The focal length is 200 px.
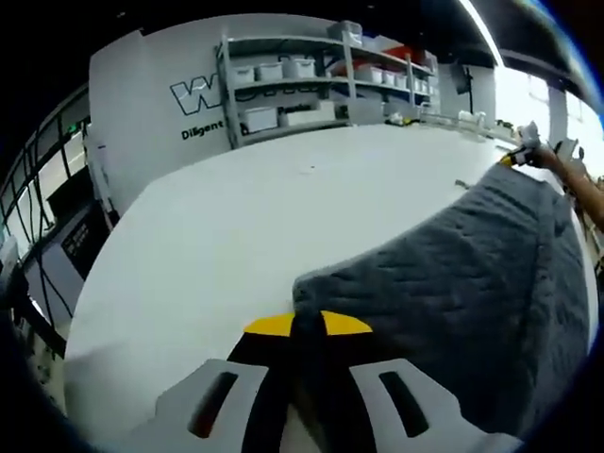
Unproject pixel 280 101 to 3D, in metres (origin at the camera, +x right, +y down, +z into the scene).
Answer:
(-0.344, -1.686, 2.319)

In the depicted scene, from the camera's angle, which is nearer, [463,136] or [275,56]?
[463,136]

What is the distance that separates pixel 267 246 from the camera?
0.643ft

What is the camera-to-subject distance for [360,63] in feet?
8.428

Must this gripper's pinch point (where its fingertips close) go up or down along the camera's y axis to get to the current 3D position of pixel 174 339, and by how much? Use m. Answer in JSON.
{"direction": "down", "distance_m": 0.035}

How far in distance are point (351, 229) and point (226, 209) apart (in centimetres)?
19.2

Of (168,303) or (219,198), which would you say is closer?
(168,303)

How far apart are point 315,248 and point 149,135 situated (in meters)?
2.539

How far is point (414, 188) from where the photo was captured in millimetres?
269

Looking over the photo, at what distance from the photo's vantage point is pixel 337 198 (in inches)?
10.43

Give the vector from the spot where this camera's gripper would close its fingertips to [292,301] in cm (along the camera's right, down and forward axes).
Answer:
(-0.7, -0.2, -0.1)

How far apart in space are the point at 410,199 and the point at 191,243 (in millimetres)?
288

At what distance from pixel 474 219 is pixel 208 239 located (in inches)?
12.65

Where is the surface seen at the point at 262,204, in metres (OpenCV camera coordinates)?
(-0.062, -0.031, 0.282)

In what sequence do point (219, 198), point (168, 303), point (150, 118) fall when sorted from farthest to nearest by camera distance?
point (150, 118) → point (219, 198) → point (168, 303)

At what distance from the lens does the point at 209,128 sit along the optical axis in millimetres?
2015

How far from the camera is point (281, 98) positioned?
2.306m

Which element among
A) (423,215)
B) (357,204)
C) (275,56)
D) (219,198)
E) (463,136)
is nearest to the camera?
(423,215)

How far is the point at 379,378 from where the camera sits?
0.198 ft

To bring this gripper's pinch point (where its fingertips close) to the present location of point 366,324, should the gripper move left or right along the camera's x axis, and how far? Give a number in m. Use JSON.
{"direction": "right", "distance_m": 0.035}

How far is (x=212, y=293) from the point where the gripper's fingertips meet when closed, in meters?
0.081

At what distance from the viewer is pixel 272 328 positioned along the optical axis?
3.49 inches

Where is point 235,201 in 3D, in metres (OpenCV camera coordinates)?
(-0.113, -0.040, 0.307)

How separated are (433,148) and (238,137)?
1772 millimetres

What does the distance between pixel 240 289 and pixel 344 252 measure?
0.312 ft

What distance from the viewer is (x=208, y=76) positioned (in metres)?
1.696
